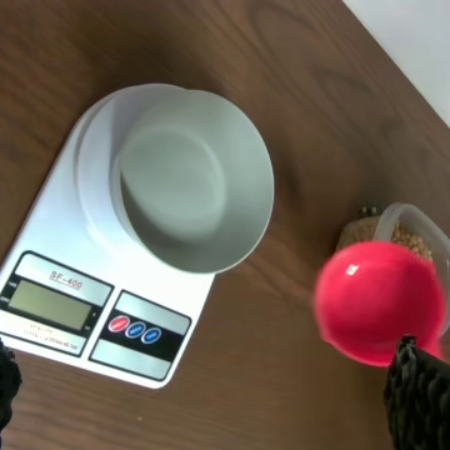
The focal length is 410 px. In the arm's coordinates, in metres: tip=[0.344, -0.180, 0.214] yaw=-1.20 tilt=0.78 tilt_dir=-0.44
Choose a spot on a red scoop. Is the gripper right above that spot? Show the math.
Red scoop: at (379, 295)
Spot straight below the gripper: (20, 288)
Gap right in the picture ≈ 0.152 m
Gap up in the picture ≈ 0.003 m
Picture right, in the arm's axes = (cos(yaw), sin(yaw)) = (cos(-1.20), sin(-1.20)) = (0.362, -0.932)
Picture up, in the arm's axes = (-sin(yaw), cos(yaw)) = (0.932, 0.362)
Move = gap right · picture right + gap up · picture up = 0.152 · (0.362, -0.932) + 0.003 · (0.932, 0.362) = (0.058, -0.141) m
New position = tip + move = (0.344, -0.180) + (0.058, -0.141) = (0.402, -0.321) m
Length of the move = √(0.058² + (-0.141)²) = 0.152 m
Lined up (within 0.02 m)? 0.152 ≥ 0.02, so no
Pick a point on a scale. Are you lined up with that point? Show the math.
Scale: at (90, 305)
Spot straight below the gripper: (20, 288)
Gap right in the picture ≈ 0.046 m
Gap up in the picture ≈ -0.014 m
Picture right, in the arm's axes = (cos(yaw), sin(yaw)) = (cos(-1.20), sin(-1.20)) = (0.362, -0.932)
Picture up, in the arm's axes = (-sin(yaw), cos(yaw)) = (0.932, 0.362)
Move = gap right · picture right + gap up · picture up = 0.046 · (0.362, -0.932) + (-0.014) · (0.932, 0.362) = (0.004, -0.048) m
New position = tip + move = (0.344, -0.180) + (0.004, -0.048) = (0.348, -0.228) m
Length of the move = √(0.004² + (-0.048)²) = 0.048 m
Lined up (within 0.02 m)? 0.048 ≥ 0.02, so no
